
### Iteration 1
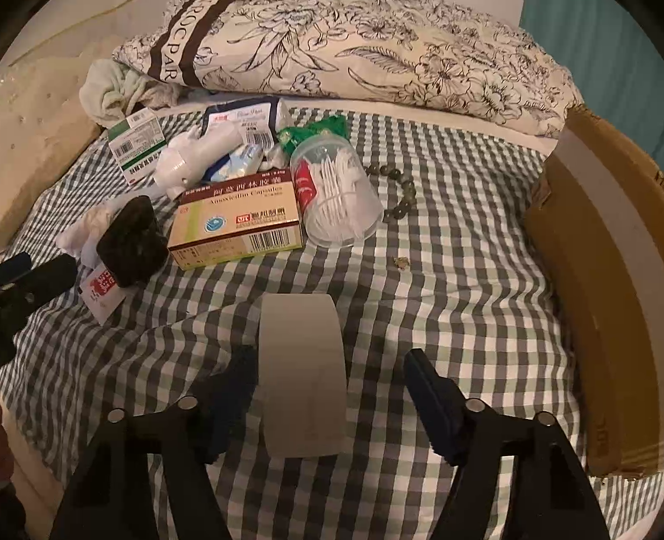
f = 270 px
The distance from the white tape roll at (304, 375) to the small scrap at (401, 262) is 13.6cm.
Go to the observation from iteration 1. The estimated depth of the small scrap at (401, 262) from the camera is 20.2cm.

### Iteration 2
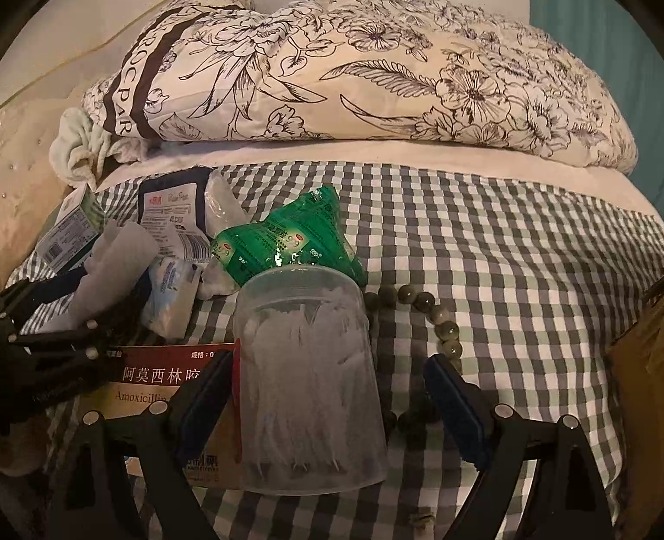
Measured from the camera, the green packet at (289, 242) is 14.2cm away.
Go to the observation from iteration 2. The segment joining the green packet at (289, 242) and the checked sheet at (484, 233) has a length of 15.2cm.
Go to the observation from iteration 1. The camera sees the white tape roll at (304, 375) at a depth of 8.9cm.
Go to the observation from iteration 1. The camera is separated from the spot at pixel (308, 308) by 10.6cm.
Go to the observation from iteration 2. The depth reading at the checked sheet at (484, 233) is 18.8cm.
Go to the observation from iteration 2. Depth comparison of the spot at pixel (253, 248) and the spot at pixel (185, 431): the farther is the spot at pixel (253, 248).
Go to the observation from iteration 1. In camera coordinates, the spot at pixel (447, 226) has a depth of 22.2cm.
